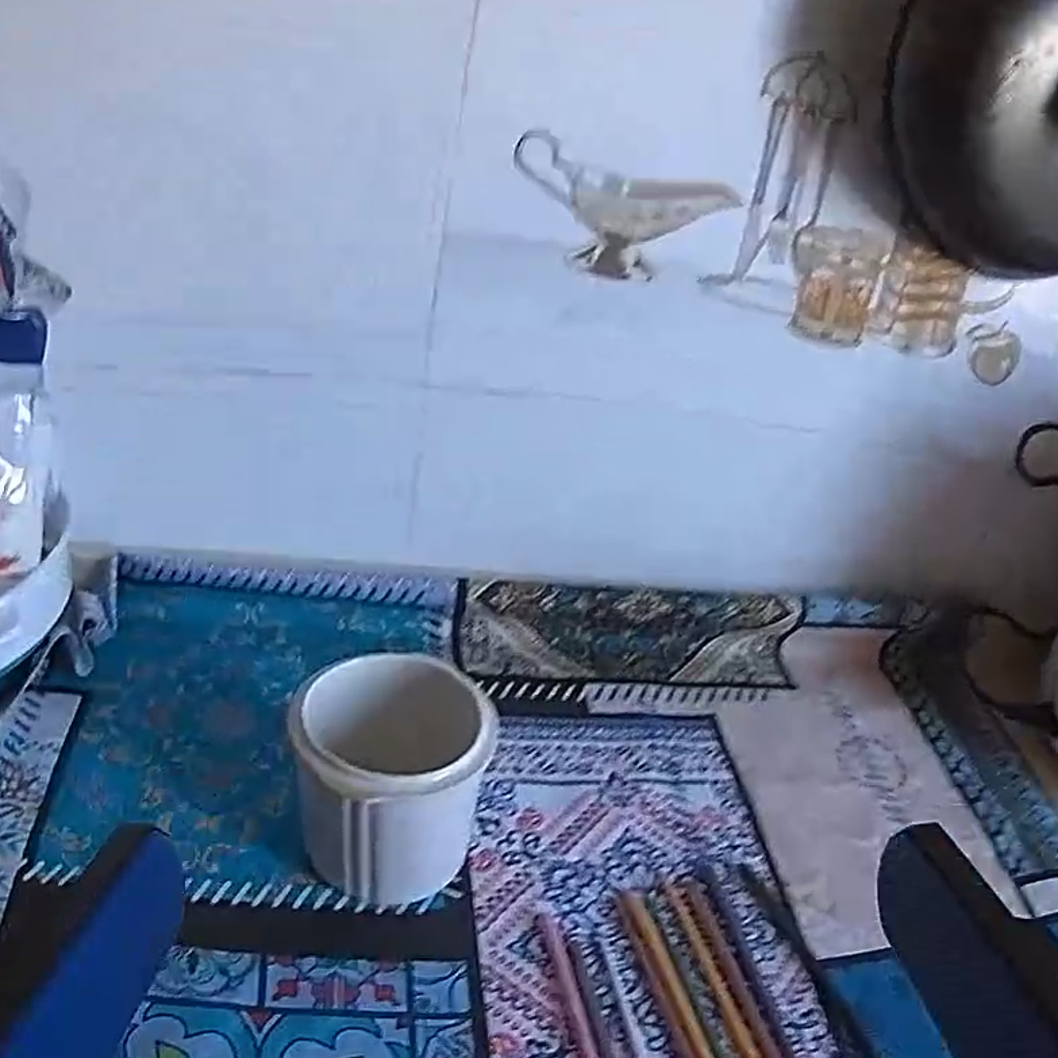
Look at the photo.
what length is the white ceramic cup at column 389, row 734 Approximately 4.8 in.
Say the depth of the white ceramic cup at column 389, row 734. Approximately 15.6 in.
